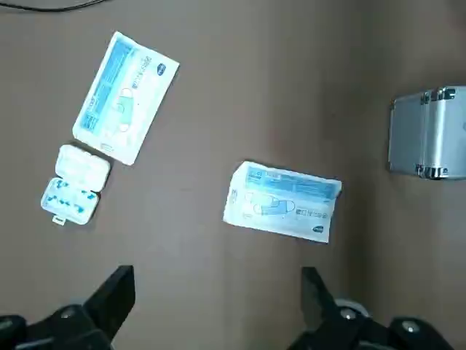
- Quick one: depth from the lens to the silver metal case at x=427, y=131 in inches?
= 19.5
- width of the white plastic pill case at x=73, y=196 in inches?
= 4.3
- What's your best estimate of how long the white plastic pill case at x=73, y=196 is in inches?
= 7.0
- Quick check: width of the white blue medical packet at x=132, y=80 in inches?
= 5.7
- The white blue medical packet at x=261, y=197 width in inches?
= 5.6
